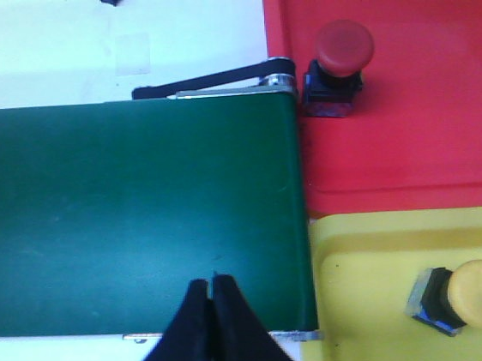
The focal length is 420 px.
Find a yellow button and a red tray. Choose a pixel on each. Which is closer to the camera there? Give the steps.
Yellow button: pixel (461, 296), depth ≈ 23.1 cm
Red tray: pixel (417, 129), depth ≈ 33.6 cm
Depths: 23.1 < 33.6
Answer: yellow button
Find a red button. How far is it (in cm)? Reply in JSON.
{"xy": [344, 47], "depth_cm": 27.7}
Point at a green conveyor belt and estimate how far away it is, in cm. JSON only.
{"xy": [117, 215], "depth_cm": 26.2}
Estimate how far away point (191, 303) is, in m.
0.10
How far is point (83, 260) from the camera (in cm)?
25.6
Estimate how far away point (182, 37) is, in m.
0.38
